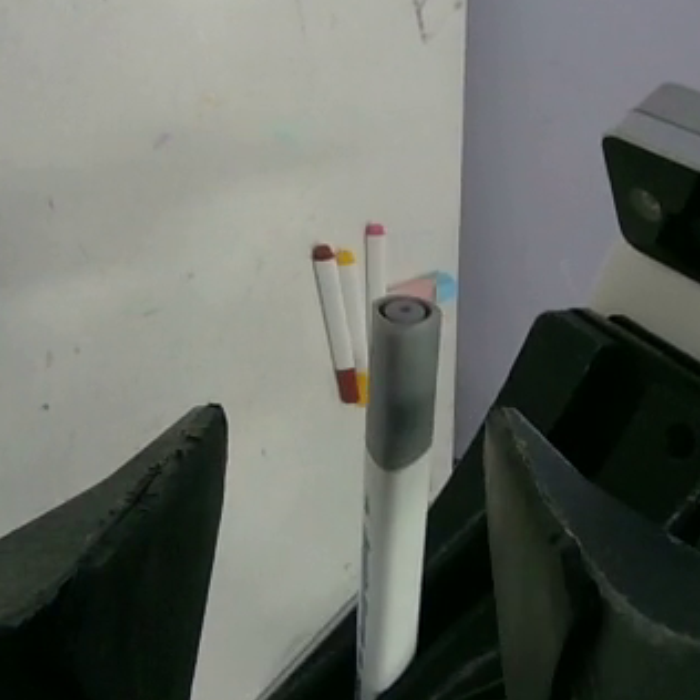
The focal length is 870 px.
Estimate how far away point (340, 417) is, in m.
0.605
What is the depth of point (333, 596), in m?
0.625
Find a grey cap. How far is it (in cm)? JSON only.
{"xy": [404, 317], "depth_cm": 14.1}
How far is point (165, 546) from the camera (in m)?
0.103
